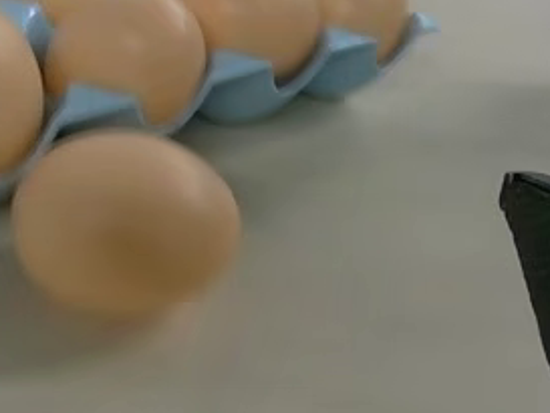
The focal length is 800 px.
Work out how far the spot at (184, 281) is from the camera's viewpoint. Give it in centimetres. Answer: around 16.4 centimetres
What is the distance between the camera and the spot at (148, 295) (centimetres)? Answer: around 16.1 centimetres
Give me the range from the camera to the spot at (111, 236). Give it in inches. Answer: around 6.1 inches
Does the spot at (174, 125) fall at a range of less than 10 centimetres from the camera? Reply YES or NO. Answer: NO
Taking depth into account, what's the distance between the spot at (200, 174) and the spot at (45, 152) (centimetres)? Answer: around 3.8 centimetres
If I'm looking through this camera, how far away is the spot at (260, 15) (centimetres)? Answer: around 21.8 centimetres
